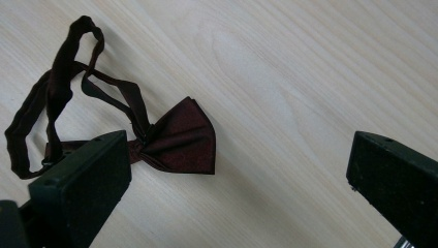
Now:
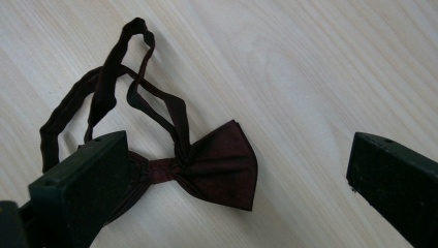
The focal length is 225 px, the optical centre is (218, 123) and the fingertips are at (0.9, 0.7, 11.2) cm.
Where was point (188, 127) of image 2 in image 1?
[145, 107]
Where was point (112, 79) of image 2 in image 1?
[65, 74]
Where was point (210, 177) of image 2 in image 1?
[172, 150]
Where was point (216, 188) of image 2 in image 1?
[179, 159]
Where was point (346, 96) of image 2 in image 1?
[290, 61]
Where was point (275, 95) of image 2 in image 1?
[225, 69]
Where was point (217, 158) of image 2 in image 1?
[177, 132]
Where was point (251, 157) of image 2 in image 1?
[208, 127]
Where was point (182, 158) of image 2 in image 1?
[141, 135]
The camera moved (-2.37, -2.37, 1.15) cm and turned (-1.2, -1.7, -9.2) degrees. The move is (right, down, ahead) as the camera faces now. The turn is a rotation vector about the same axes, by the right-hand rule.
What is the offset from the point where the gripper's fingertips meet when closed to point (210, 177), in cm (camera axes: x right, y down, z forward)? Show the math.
Same point in image 1: (172, 150)
Lens distortion: small
With the camera's turn undone = (172, 150) rotated by (1.2, 1.7, 9.2) degrees = (176, 138)
Shift in y = 138 - 177 = -39 px
Pixels from centre = 138 - 123 = 15 px
Depth = (focal length * move down - pixels from centre * move ahead) / shift = (225 * (-2.37) - 15 * 1.15) / (-39) = (-533.25 - 17.25) / (-39) = -550.5 / (-39) = 14.1 cm
Right of the camera = (x - centre x) * depth / focal length = (210 - 218) * 14.1 / 225 = -0.5 cm
Down from the camera = (y - centre y) * depth / focal length = (177 - 123) * 14.1 / 225 = 3.4 cm
Offset = (right, down, depth) - fingertips = (-0.5, 3.4, 14.1) - (0.9, 0.7, 11.2) = (-1.4, 2.7, 2.9) cm
Between the fingers? no
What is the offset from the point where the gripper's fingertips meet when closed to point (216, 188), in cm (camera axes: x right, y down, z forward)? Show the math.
Same point in image 1: (179, 159)
Lens distortion: small
With the camera's turn undone = (179, 159) rotated by (1.2, 1.7, 9.2) degrees = (181, 148)
Shift in y = 148 - 188 = -40 px
Pixels from centre = 148 - 123 = 25 px
Depth = (focal length * move down - pixels from centre * move ahead) / shift = (225 * (-2.37) - 25 * 1.15) / (-40) = (-533.25 - 28.75) / (-40) = -562 / (-40) = 14.1 cm
Right of the camera = (x - centre x) * depth / focal length = (216 - 218) * 14.1 / 225 = -0.1 cm
Down from the camera = (y - centre y) * depth / focal length = (188 - 123) * 14.1 / 225 = 4.1 cm
Offset = (right, down, depth) - fingertips = (-0.1, 4.1, 14.1) - (0.9, 0.7, 11.2) = (-1.0, 3.4, 2.9) cm
Between the fingers? no
